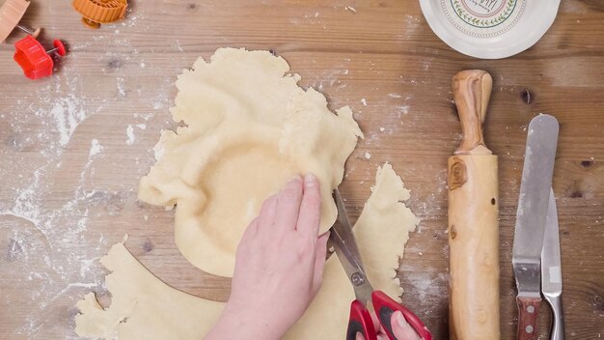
[request] Planning a pinch grasp: is the metal scissor blade at (349, 253) narrower than the 0.042 m finger gap?
[reply] Yes.
[request] Could you work out the distance between the rolling pin handle at (472, 108) and the red cookie cutter at (37, 57)? Round it.
[reply] 0.47 m.
[request] In this image, is the red cookie cutter at (37, 57) narrower than 0.02 m?
[reply] No.
[request] For this image, determine the depth of the red cookie cutter at (37, 57). Round it.
[reply] 1.03 m.
[request] Please tell me how long the metal scissor blade at (349, 253) is. Round it.
[reply] 0.12 m.
[request] Report the depth value at the rolling pin handle at (472, 108). Round it.
[reply] 1.04 m.
[request] How big is the rolling pin handle at (472, 108) along its longest side? Round it.
[reply] 0.09 m.
[request] Please report the distance between the lens and the metal scissor blade at (349, 253). Round it.
[reply] 1.03 m.
